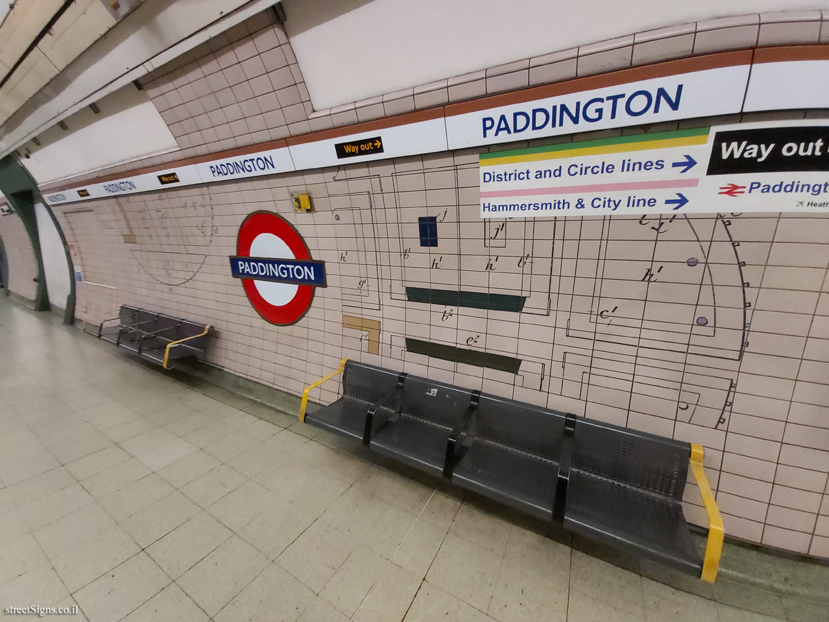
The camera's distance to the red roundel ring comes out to 3.46 m.
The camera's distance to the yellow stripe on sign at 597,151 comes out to 1.77 m.
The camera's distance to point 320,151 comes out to 2.49 m.
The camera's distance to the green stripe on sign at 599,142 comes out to 1.76 m.
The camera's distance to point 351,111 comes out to 2.28 m.
